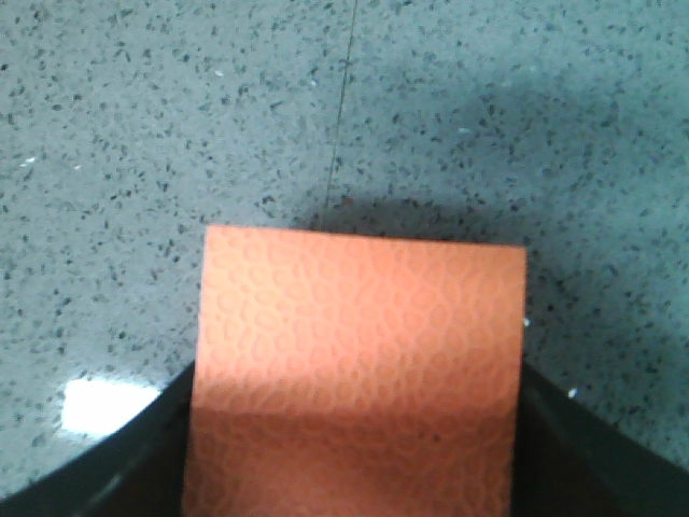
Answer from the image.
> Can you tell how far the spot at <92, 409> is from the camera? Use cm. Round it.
Roughly 16cm from the viewpoint.
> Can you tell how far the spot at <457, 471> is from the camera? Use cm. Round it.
Roughly 9cm from the viewpoint.
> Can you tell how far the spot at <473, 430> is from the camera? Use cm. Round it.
Roughly 9cm from the viewpoint.
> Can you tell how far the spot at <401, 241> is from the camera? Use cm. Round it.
Roughly 10cm from the viewpoint.
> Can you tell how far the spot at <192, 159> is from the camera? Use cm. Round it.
Roughly 16cm from the viewpoint.
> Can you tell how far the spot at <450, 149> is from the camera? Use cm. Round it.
Roughly 16cm from the viewpoint.
